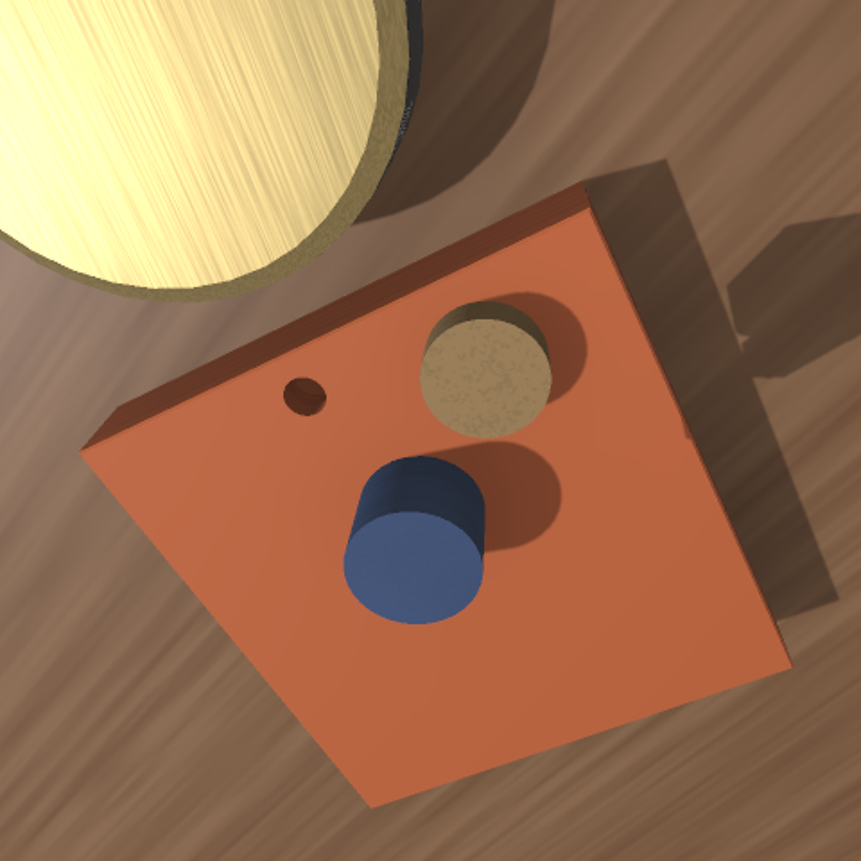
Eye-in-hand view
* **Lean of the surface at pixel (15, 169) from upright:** 90°
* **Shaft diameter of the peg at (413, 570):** 27 millimeters
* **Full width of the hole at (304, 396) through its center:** 9 millimeters
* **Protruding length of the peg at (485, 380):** 9 millimeters
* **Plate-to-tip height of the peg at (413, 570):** 21 millimeters
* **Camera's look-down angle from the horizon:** 61°
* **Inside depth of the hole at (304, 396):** 10 millimeters
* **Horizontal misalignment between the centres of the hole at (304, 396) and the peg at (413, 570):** 35 millimeters
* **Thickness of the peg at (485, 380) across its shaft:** 24 millimeters
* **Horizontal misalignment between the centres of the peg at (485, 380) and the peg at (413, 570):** 38 millimeters
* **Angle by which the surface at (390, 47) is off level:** 45°
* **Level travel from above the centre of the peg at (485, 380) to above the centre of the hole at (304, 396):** 37 millimeters
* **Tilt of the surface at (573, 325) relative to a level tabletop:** 0°
